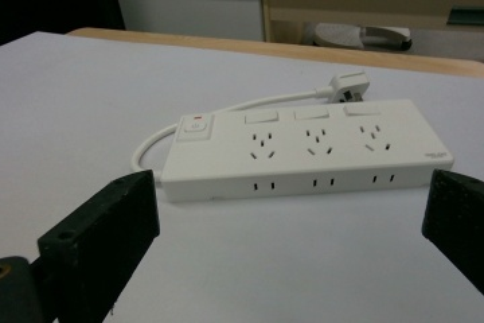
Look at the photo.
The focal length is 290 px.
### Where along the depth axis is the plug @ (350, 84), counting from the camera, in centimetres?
around 28.0 centimetres

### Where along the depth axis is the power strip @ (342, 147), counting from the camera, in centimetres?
around 22.3 centimetres

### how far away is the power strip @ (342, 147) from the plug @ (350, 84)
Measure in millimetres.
around 89 millimetres

